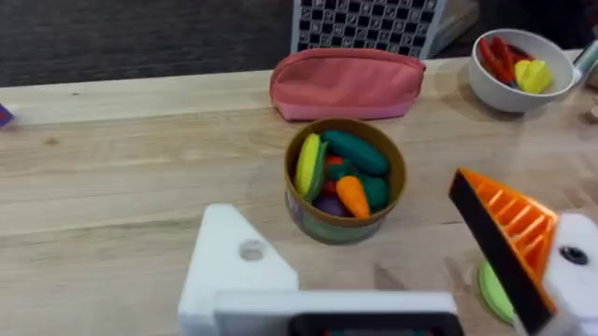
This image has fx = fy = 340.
depth at pixel column 464, row 164 ... 525 mm
direct distance pixel column 464, row 164–pixel column 25, row 91 ... 746 mm
lens-to-pixel column 476, row 142 distance ... 552 mm
pixel column 206, row 93 to pixel column 85, row 320 dist ... 385 mm
pixel column 25, row 91 distance from lens ... 593 mm
pixel column 206, row 93/pixel column 229, row 63 farther from lens ... Pixel column 229, row 63
sensor-to-pixel column 85, row 320 distance ... 379 mm
pixel column 112, row 135 observed depth ... 542 mm
